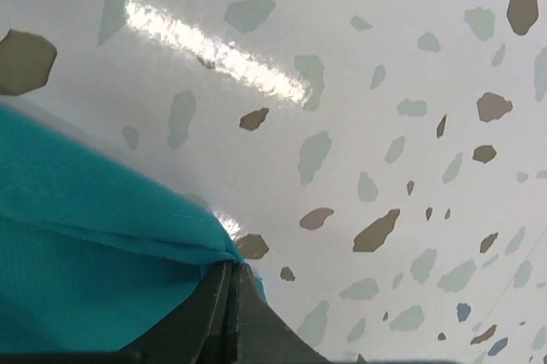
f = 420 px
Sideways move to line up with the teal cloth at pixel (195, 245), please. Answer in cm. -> left by 1.2
